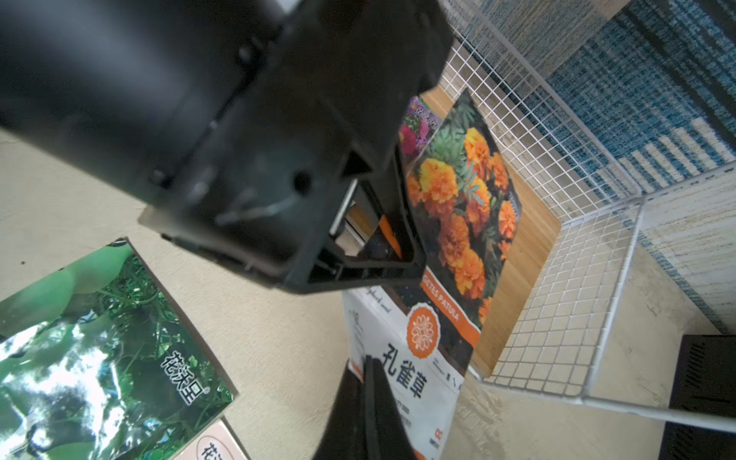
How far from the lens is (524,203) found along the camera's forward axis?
0.282 m

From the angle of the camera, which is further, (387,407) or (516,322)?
(516,322)

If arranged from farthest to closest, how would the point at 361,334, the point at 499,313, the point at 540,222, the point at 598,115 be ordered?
the point at 598,115 → the point at 540,222 → the point at 499,313 → the point at 361,334

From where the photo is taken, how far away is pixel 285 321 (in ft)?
0.574

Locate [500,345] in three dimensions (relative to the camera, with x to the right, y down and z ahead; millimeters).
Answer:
(114, 92, 217)

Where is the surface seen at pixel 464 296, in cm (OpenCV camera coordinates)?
(5.5, 3.5, 14.2)

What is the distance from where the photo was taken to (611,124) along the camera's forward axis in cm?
34.1

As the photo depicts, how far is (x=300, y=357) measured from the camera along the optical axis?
0.171m

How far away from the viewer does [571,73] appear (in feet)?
1.116

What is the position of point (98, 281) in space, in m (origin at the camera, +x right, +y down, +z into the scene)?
(-0.153, 0.029, 0.149)

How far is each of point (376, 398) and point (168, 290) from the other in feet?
0.495

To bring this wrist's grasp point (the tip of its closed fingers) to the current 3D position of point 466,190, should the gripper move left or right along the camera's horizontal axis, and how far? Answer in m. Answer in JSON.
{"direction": "right", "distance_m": 0.061}

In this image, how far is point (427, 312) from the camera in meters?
0.125

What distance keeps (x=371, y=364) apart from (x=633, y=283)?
410 mm

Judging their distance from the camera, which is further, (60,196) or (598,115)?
(598,115)

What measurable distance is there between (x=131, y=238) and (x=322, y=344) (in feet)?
0.448

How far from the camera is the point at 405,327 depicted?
0.117 metres

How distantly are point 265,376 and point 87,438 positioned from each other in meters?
0.083

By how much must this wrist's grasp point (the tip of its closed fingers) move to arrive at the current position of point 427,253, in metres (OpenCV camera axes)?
(0.029, -0.039, 0.025)

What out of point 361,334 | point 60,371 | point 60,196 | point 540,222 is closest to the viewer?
point 361,334

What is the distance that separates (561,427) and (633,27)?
1.299 feet

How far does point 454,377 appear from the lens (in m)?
0.130

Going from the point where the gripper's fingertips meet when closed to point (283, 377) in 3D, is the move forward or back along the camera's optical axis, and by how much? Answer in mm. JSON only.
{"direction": "forward", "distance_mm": 69}

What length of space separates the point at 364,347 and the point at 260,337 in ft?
0.312

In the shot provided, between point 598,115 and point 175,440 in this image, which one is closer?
point 175,440

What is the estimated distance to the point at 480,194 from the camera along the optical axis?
16.3 cm

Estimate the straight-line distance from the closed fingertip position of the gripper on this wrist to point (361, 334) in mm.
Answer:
14
